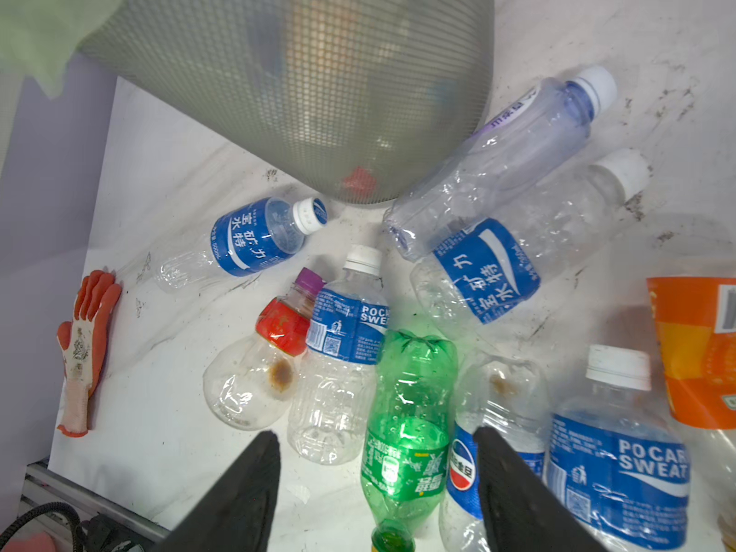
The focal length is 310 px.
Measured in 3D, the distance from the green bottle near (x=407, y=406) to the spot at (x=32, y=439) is 682mm.
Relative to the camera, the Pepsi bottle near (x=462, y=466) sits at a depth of 197mm.
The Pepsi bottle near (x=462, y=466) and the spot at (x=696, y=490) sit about 140mm from each other.
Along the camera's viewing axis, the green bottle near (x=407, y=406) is 216mm out.
